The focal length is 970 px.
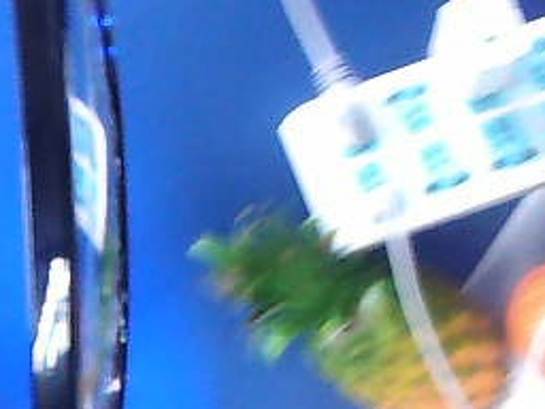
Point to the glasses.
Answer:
[50, 243]

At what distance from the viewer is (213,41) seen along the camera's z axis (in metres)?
0.616

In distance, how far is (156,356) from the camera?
665 mm

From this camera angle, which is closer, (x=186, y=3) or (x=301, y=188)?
(x=186, y=3)

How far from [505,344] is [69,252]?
0.617 metres

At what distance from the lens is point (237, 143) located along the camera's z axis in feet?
2.105

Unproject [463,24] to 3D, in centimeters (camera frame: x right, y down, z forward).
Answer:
(11.0, -10.4, 56.5)

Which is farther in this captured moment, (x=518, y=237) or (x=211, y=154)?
(x=518, y=237)

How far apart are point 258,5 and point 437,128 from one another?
0.138 metres

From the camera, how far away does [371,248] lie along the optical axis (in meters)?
0.639

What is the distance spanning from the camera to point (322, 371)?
0.717 metres

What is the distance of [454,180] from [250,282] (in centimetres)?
14.3

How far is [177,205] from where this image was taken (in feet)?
2.094

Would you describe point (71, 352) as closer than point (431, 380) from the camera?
Yes

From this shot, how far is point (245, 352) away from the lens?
2.262 feet

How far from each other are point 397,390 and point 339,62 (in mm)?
212

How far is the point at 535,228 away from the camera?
0.729m

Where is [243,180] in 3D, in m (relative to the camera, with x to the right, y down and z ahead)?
(-0.019, -0.016, 0.650)
